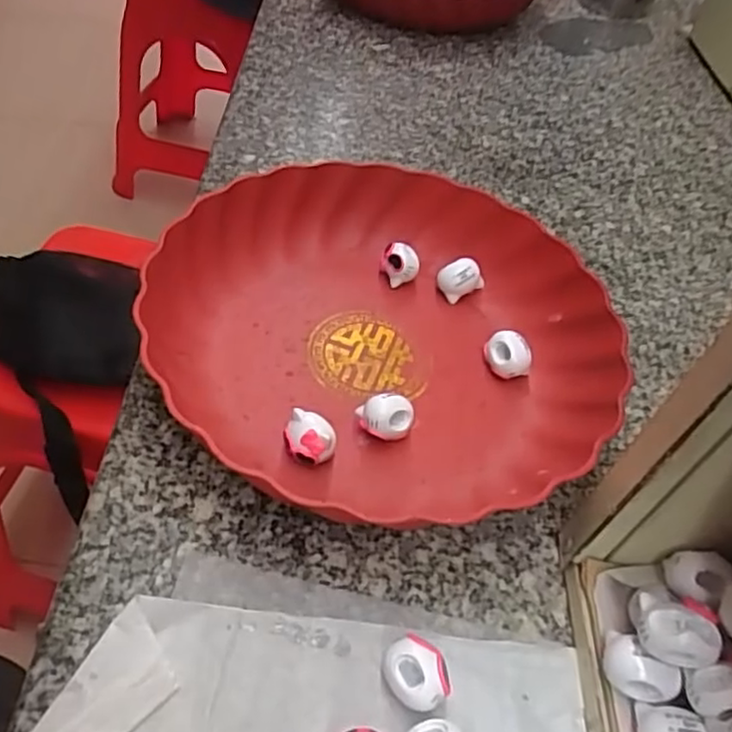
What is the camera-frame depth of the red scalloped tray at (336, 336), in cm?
38.1
